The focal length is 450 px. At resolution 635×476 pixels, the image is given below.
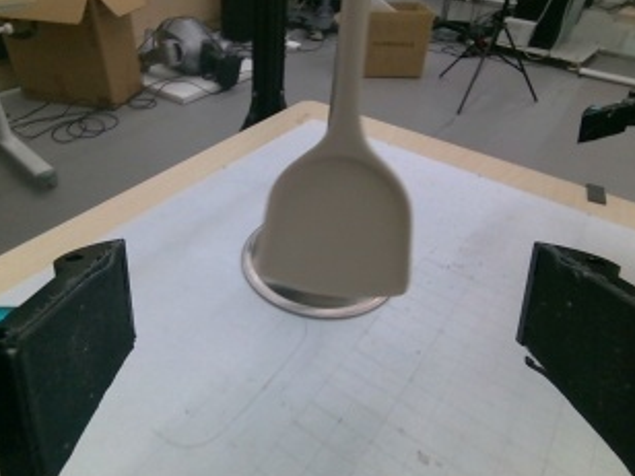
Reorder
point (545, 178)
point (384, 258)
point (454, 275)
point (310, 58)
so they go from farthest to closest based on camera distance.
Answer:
point (310, 58) > point (545, 178) > point (454, 275) > point (384, 258)

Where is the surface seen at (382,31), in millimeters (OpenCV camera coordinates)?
(363, -1169, 2571)

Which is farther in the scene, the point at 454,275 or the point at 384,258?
the point at 454,275

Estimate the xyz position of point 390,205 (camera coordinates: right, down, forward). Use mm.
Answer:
(37, -17, 236)

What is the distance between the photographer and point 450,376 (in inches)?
13.46

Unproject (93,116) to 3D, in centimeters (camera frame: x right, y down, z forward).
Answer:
(-104.9, -57.1, 201.3)

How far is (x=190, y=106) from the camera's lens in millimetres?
2180

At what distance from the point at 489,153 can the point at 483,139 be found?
15.8cm

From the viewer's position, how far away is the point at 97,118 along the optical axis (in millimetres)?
2004

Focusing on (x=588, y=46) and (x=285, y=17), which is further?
(x=588, y=46)

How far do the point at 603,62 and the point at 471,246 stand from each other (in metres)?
3.657

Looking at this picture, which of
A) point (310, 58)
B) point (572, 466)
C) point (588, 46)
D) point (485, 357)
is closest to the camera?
point (572, 466)

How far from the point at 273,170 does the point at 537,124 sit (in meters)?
2.248

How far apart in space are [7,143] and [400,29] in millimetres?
2084

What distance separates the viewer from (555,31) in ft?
10.782

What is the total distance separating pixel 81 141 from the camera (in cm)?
182.4

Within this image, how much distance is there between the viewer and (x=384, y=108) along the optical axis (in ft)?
7.906

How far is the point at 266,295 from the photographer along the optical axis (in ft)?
1.254

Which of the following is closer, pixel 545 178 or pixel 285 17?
pixel 545 178

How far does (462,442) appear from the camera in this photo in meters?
0.301

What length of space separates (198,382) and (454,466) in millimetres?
178

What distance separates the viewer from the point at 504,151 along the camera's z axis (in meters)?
2.122

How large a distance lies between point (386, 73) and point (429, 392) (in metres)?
2.674
